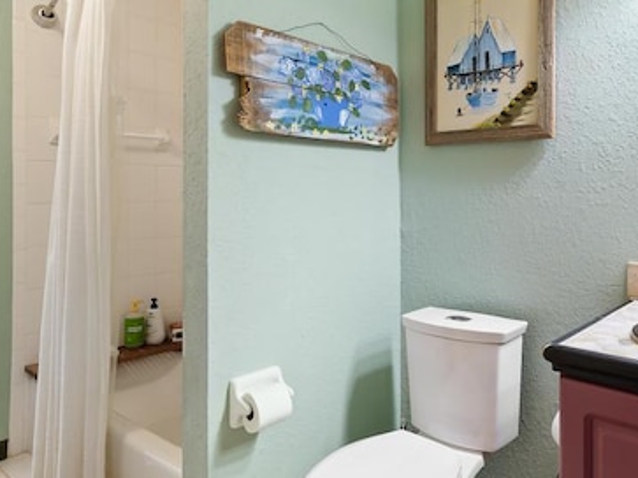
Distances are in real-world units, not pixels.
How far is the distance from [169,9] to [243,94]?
1.87 m

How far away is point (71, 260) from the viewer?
6.58ft

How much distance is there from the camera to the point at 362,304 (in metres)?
1.85

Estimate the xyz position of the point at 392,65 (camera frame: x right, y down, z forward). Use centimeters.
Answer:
(30, -70, 190)

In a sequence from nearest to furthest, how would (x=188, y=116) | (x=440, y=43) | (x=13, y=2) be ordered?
(x=188, y=116) → (x=440, y=43) → (x=13, y=2)

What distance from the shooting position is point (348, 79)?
1702 millimetres

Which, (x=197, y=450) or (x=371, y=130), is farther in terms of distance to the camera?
(x=371, y=130)

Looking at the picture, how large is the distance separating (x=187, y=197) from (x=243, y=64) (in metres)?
0.41

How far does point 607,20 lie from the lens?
1.35 m

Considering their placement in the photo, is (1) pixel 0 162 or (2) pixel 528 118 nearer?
(2) pixel 528 118

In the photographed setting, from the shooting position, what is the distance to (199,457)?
147 centimetres

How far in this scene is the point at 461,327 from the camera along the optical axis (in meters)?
1.51

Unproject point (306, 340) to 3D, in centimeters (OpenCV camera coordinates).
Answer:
(-3, 33, 168)

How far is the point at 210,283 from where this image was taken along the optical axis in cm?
142

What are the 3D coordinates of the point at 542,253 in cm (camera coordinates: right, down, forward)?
(75, 5, 156)

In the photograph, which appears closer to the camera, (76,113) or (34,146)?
(76,113)

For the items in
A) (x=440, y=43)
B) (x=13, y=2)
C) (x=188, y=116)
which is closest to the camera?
(x=188, y=116)

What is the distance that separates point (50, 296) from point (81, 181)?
45 centimetres

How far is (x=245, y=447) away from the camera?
1.54 m

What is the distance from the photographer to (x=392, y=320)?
6.47 feet

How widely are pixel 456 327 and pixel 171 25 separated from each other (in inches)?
96.0

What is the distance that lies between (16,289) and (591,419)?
8.41 feet

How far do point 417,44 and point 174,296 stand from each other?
6.46 feet
